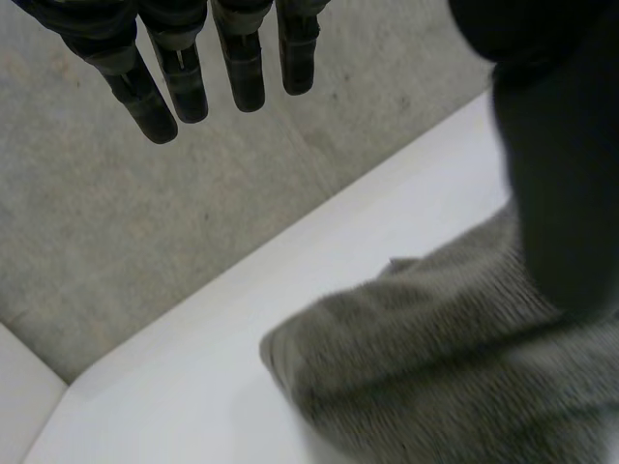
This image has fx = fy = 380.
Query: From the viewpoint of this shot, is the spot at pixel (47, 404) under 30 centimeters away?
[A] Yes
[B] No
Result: B
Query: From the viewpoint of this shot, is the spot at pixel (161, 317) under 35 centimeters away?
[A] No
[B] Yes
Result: A
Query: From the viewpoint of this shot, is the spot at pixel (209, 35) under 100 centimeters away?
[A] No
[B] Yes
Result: B
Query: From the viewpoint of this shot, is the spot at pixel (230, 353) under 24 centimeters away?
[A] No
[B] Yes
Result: A
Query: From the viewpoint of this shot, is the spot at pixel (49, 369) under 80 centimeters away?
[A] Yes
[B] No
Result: A
